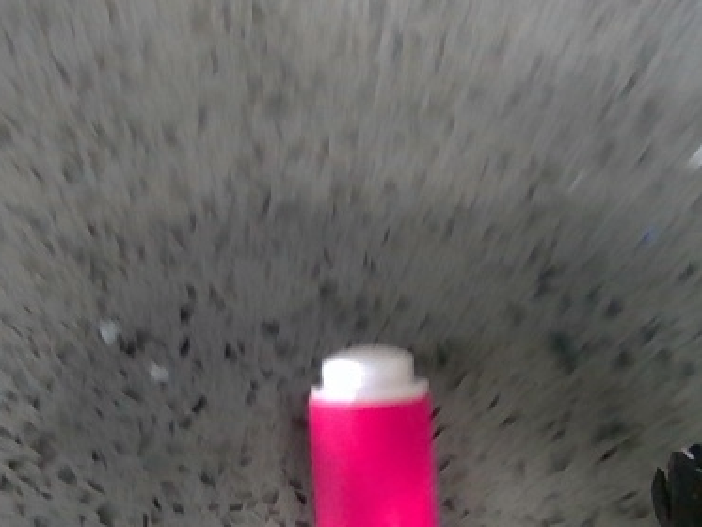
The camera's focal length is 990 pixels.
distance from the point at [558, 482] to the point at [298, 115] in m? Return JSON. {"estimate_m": 0.067}
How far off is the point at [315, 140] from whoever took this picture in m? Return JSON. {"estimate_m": 0.120}
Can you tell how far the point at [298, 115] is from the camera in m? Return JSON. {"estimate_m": 0.120}
